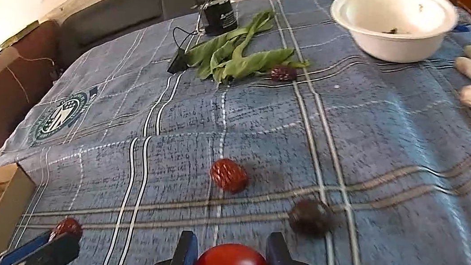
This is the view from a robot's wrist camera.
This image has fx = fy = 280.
depth from camera for the box at (11,189)
I need it in inches. Round it. Digits only. 9
Let's figure out how wide the dark-red fruit at (227,173) is. I need it in inches. Round it. Digits only. 1
I want to know how far the white bowl at (420,14) is from the camera. I need it in inches. Round it. Digits only. 9
